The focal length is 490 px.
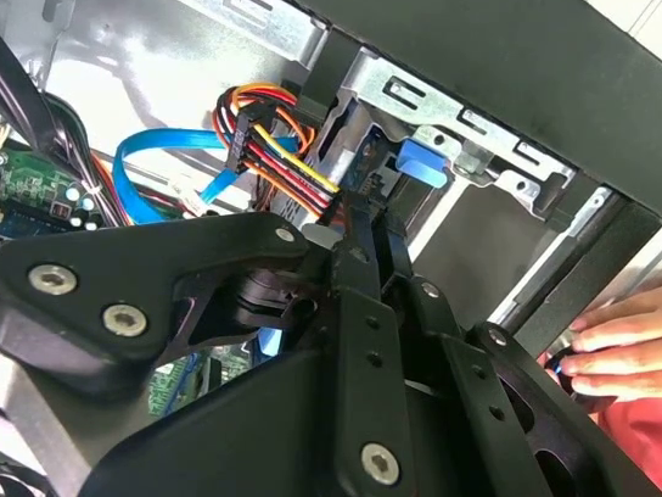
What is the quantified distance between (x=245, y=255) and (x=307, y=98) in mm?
57

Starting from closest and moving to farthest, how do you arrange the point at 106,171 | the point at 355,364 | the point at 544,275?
the point at 355,364 < the point at 544,275 < the point at 106,171

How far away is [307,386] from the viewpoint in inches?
3.11

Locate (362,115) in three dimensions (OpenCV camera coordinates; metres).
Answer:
(0.011, -0.046, 0.167)

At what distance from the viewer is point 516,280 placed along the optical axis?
0.596 feet

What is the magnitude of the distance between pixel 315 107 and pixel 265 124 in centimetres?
2.9

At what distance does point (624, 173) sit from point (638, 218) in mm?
20

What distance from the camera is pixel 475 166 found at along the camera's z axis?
16.2cm

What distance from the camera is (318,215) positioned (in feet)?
0.533

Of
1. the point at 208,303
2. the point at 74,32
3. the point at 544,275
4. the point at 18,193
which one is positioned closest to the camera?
the point at 208,303

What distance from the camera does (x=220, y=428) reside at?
0.215 feet

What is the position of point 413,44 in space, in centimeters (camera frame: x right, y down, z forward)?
(2.1, -5.2, 12.4)

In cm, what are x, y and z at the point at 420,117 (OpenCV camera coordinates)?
(2.6, -3.8, 13.9)

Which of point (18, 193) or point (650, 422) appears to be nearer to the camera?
point (18, 193)

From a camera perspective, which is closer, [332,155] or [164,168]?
[332,155]

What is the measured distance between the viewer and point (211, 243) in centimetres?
9.5

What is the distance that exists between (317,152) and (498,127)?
0.081m

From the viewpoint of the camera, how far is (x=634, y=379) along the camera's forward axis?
1.221ft

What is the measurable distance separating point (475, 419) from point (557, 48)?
10.2 cm

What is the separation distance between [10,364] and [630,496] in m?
0.100

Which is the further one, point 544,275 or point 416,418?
point 544,275

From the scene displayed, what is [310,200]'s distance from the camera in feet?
0.525

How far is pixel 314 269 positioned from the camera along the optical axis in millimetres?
115
